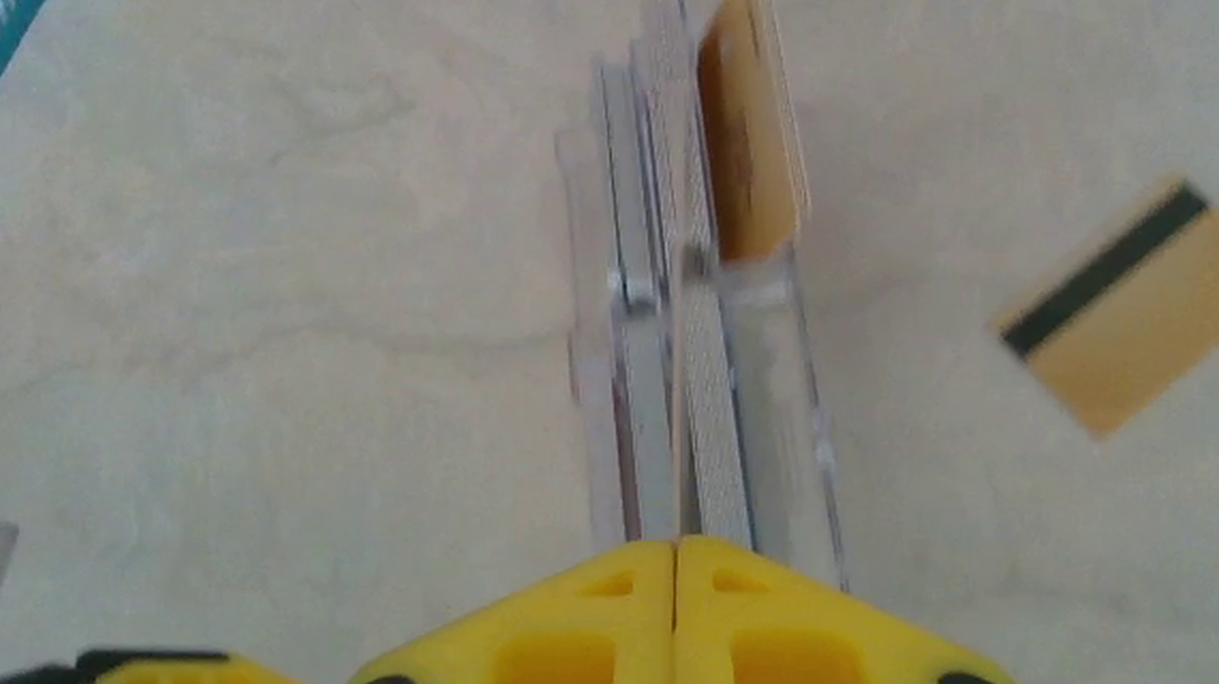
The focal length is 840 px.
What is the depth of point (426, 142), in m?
0.41
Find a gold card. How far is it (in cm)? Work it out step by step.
Pixel: (1185, 276)
Opposite edges: (1099, 246), (1196, 363)
Span in pixels = sqrt((1196 - 1099)^2 + (363 - 246)^2) = 152 px
Actual span ≈ 4.9 cm
Distance from the camera = focal length * actual span / span in pixels = 840 * 4.9 / 152 = 27.1 cm
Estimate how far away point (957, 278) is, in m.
0.31
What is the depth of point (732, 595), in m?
0.08
